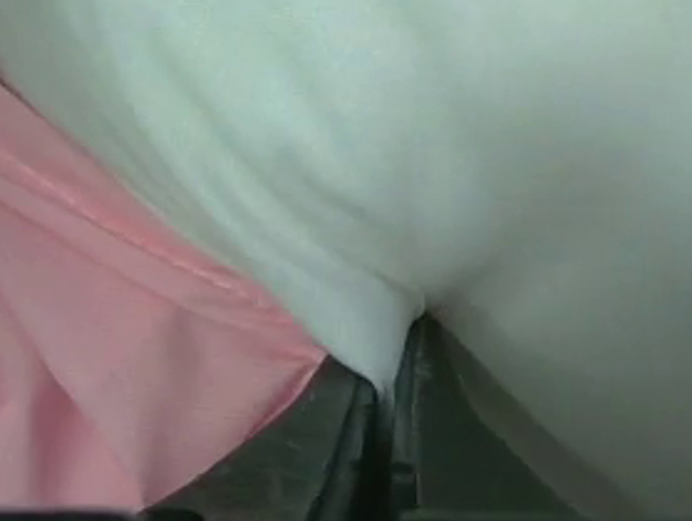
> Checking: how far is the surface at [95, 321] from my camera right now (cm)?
14.9
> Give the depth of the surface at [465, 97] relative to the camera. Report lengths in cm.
12.0
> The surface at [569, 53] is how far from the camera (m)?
0.114
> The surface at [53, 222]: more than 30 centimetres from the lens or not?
no
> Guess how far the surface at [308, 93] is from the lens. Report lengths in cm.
12.8
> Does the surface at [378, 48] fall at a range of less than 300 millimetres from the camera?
yes
